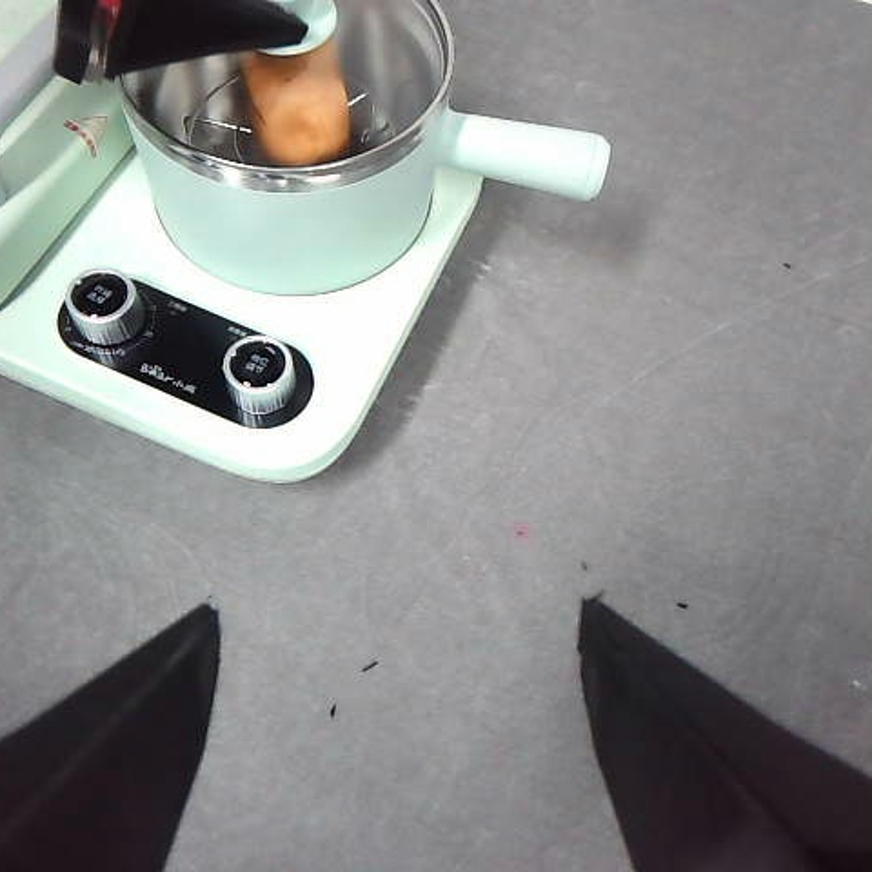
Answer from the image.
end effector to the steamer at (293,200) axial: 27.3 centimeters
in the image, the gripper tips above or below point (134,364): below
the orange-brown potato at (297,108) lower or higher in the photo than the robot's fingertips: higher
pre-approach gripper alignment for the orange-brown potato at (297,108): left 4.7 centimeters, up 7.5 centimeters
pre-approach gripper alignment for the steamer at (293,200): left 4.7 centimeters, up 3.7 centimeters
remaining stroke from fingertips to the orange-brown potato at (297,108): 31.0 centimeters
